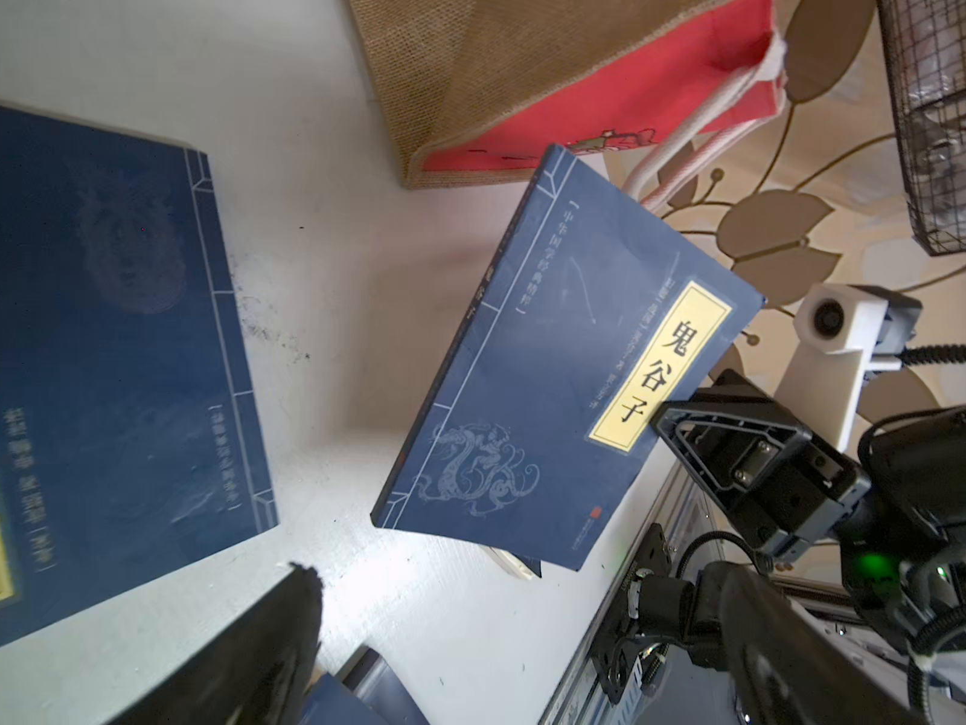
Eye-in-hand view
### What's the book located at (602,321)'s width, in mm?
I'd say 186 mm.

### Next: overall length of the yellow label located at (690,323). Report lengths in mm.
My estimate is 97 mm.

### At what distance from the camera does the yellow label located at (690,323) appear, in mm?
221 mm or so.

